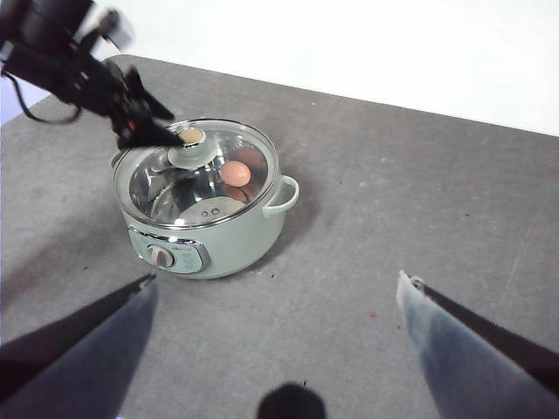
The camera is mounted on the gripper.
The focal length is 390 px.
Does pixel (x=320, y=394) sit beyond the 70 cm mark from the camera? Answer yes or no.
Answer:
No.
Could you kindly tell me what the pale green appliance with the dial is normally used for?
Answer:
Cooking food.
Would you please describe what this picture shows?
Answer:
A black-gloved hand or gripper reaches toward the lid knob of a pale green electric pot with an egg inside, on a dark grey surface, with blurry gripper fingers at the bottom edge.
Determine whether pixel (x=182, y=363) or the reddish-brown egg at (x=234, y=173) is closer to the camera.
Answer:
pixel (x=182, y=363)
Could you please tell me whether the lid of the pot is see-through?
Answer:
Yes, the pot's lid is see-through.
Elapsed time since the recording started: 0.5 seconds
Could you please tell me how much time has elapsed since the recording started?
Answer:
0.5 seconds have elapsed since the recording started.
Does pixel (x=257, y=138) lie farther from the camera than pixel (x=520, y=147)? Answer yes or no.
Answer:
No.
what is distance of pixel (x=171, y=90) to the camera
Report lengths in cm. Number only.
Answer:
97.0
